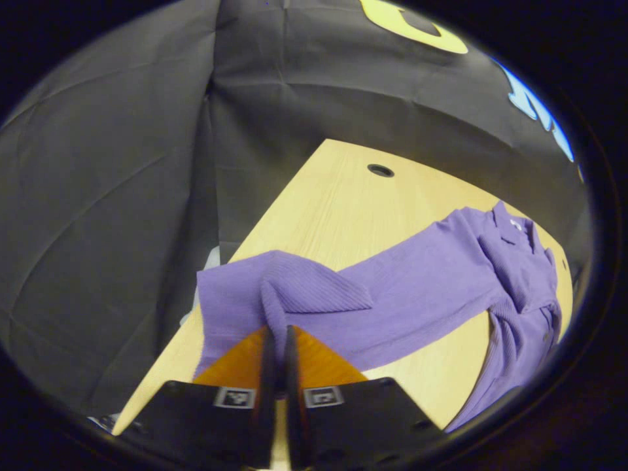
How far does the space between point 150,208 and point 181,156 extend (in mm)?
221

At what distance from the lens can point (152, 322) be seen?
1.709 feet

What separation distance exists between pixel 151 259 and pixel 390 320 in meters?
0.668

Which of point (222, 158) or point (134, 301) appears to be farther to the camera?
point (222, 158)

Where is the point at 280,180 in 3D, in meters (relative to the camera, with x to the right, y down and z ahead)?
(-0.115, -0.226, 0.730)

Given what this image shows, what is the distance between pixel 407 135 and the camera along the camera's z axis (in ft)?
1.532

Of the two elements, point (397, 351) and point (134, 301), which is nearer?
point (397, 351)

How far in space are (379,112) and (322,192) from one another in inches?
14.21

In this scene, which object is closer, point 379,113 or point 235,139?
point 379,113

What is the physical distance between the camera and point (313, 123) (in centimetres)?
54.1

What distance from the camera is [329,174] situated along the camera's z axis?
0.378 m

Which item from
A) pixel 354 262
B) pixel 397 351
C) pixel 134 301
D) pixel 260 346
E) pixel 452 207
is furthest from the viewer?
pixel 134 301

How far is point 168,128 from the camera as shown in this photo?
0.430 meters

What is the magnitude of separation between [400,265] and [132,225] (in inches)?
24.28

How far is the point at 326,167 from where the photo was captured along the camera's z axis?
40.4 cm

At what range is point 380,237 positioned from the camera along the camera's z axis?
0.864 ft

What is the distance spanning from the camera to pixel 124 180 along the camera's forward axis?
0.349 m

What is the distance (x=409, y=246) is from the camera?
9.72 inches

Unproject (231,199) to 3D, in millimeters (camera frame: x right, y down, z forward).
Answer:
(-346, -176, 831)

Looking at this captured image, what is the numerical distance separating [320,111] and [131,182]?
22.32 inches

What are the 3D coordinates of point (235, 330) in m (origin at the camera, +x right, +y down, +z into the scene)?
(-0.059, 0.086, 0.141)

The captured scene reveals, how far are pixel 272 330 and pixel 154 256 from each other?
23.99 inches

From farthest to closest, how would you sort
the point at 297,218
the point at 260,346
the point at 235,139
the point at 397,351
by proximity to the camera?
the point at 235,139 → the point at 297,218 → the point at 397,351 → the point at 260,346
